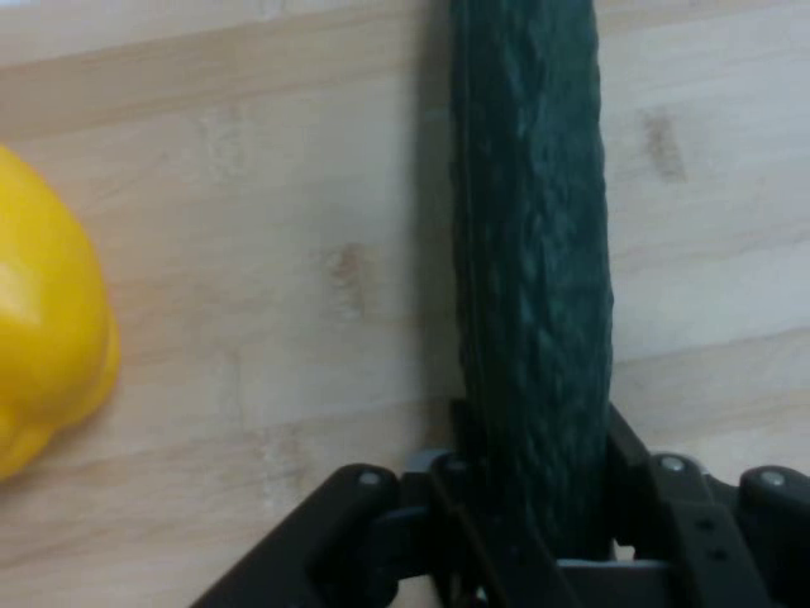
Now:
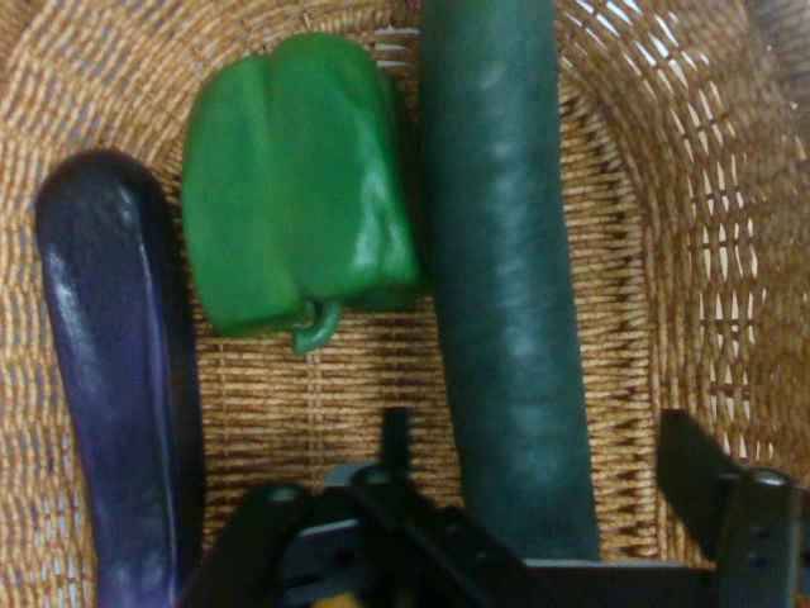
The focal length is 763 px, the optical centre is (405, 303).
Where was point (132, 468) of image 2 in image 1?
out of view
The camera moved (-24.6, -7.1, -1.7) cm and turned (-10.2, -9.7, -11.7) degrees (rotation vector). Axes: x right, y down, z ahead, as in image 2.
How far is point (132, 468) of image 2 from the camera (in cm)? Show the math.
Match in image 1: out of view, so can't triangulate
Depth by eye ~ 24.1 cm
